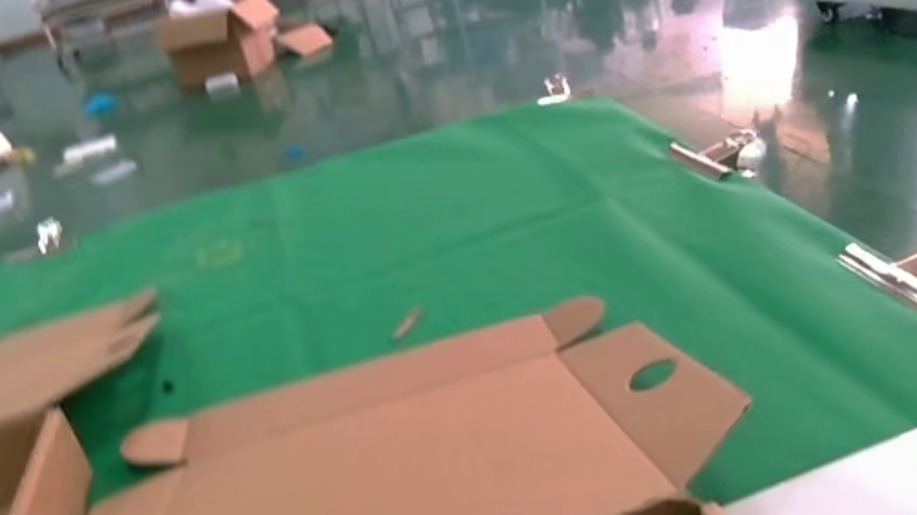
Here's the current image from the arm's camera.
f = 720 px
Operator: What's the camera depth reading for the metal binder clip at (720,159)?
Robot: 61.2 centimeters
